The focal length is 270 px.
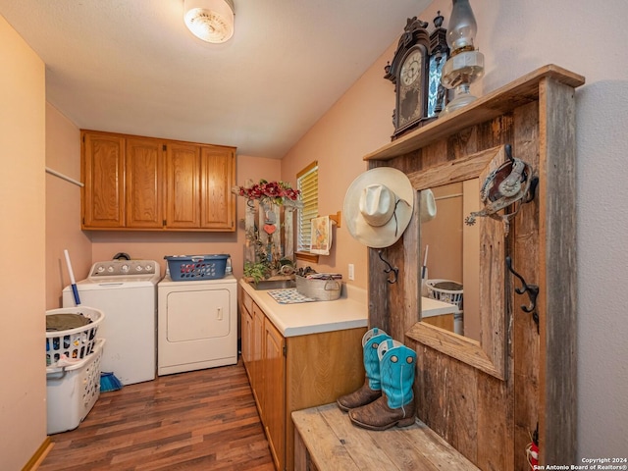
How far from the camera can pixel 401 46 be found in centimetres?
133

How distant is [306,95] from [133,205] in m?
2.18

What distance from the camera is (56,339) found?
184cm

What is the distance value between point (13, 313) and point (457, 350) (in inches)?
85.4

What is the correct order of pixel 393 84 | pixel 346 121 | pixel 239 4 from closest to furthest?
pixel 239 4, pixel 393 84, pixel 346 121

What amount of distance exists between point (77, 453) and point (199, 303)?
131 cm

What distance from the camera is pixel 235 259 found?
11.7ft

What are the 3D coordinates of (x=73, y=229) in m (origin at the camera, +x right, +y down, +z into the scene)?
(-2.32, -0.06, 2.62)

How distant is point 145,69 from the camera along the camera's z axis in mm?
1768

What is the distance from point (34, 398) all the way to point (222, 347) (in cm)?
144

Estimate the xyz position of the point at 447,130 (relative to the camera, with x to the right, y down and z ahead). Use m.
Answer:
(0.50, -0.40, 1.02)

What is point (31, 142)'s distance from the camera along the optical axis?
5.21 ft

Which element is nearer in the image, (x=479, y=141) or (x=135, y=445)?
(x=479, y=141)

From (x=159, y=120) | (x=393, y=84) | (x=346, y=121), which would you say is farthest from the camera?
(x=159, y=120)

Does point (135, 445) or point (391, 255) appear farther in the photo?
point (135, 445)

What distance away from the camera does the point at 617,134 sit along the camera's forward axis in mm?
691

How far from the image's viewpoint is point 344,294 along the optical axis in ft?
6.47

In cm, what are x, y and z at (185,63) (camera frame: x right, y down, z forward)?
(-80, -108, 170)

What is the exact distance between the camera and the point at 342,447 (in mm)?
1049

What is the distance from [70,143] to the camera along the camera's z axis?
2.55m

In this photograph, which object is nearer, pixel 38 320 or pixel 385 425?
pixel 385 425

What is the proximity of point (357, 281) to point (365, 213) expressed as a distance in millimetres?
719

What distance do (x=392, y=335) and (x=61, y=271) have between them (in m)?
2.85
